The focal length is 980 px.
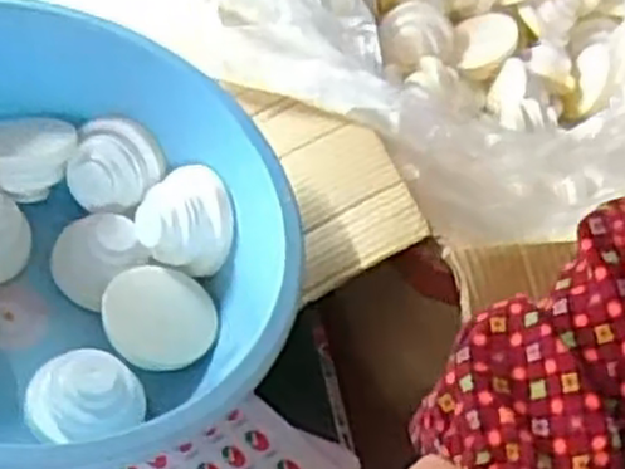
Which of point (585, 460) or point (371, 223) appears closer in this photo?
point (585, 460)

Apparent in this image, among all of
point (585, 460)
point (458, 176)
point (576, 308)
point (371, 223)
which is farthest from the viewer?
point (458, 176)

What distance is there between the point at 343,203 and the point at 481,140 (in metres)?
0.120

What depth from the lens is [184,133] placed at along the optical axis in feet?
2.409

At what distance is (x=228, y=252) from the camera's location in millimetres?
709

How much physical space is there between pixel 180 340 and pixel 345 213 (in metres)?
0.157

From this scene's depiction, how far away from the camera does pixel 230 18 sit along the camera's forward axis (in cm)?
88.8

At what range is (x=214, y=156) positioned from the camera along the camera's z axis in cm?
71.9

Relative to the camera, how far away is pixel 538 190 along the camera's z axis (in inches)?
32.15

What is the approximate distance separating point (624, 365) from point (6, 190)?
0.483m

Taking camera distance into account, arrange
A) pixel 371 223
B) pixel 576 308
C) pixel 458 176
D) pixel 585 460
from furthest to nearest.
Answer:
pixel 458 176 > pixel 371 223 > pixel 576 308 > pixel 585 460

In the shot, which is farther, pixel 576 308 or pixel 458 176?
pixel 458 176

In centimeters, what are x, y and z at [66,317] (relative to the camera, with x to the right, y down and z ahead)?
(-18.3, 6.1, 71.4)

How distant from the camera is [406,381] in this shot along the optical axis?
2.553 feet

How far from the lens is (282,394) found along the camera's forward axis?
0.706 m

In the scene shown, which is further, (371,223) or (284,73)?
(284,73)

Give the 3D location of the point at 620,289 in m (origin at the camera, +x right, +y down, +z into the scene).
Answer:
(0.122, 0.023, 0.399)

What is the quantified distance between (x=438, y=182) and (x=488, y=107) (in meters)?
0.376

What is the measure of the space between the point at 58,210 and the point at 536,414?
45.7cm

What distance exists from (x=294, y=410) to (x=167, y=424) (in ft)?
0.616

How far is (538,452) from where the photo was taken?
14.67 inches

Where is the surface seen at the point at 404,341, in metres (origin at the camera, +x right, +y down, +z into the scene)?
(0.071, 0.084, 0.766)

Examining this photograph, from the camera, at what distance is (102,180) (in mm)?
734
